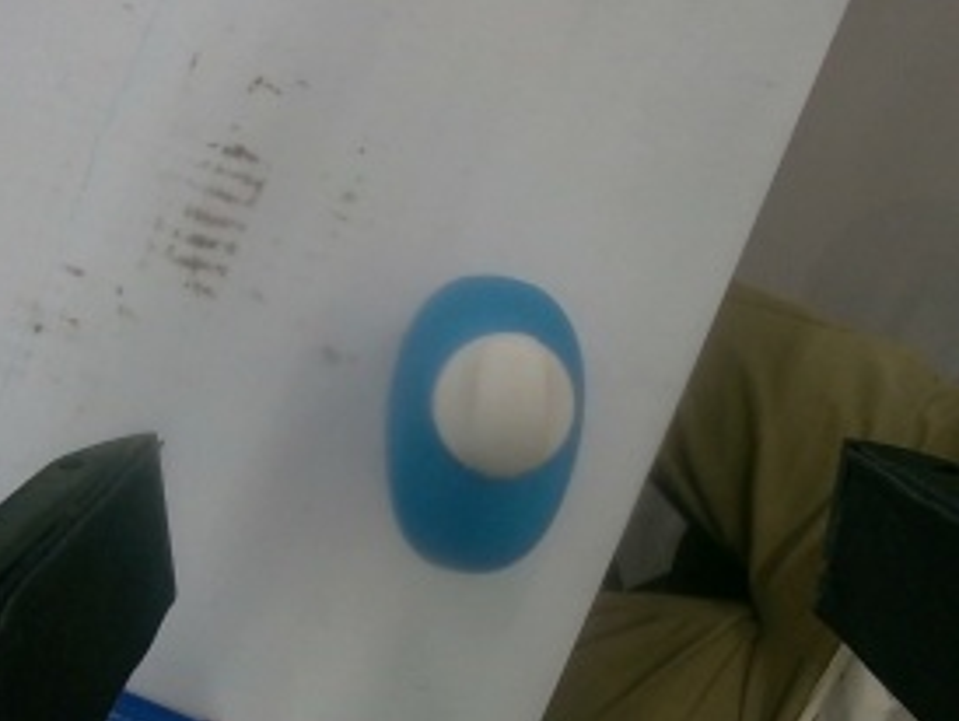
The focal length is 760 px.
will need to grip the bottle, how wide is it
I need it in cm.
Close to 4.9 cm.
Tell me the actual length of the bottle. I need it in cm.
8.0 cm.
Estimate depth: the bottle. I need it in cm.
Its depth is about 17.4 cm.
